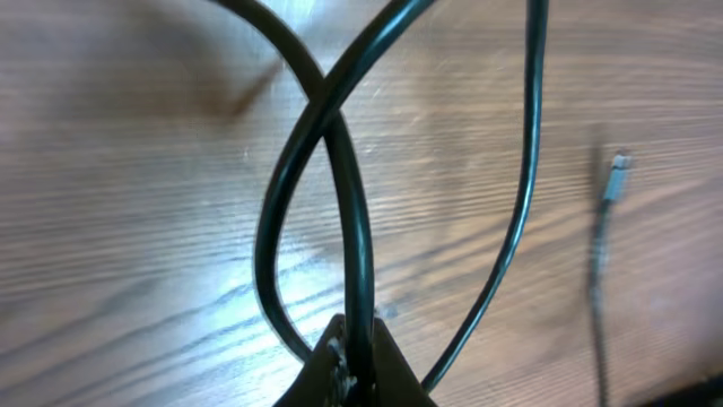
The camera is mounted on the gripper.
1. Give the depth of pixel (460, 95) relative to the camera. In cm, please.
about 16.4 centimeters
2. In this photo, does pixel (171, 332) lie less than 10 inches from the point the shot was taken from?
yes
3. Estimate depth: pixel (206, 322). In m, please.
about 0.161 meters
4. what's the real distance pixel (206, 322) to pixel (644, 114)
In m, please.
about 0.252 meters
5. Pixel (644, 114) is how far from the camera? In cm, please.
about 20.3 centimeters
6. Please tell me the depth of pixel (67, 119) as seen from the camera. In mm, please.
about 121 millimeters
